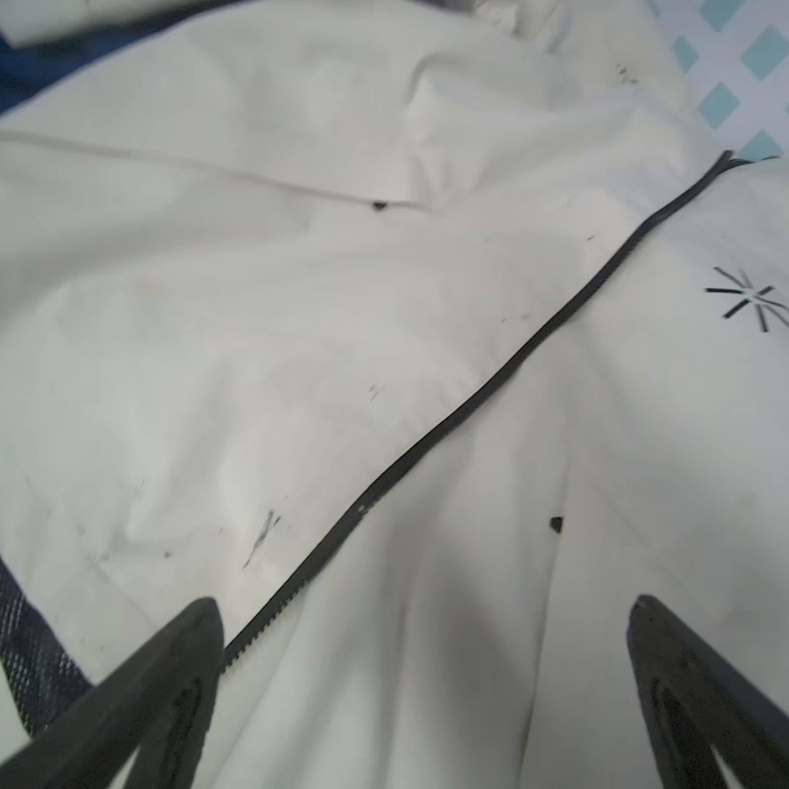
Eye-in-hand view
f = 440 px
<question>Measure the sideways offset of the black zipper located at [728, 162] from the jaws. Answer in cm. A rough figure will do. Answer in a sentence.</question>
<answer>To be in line with the black zipper located at [728, 162], the fingertips should slide 22 centimeters right.</answer>
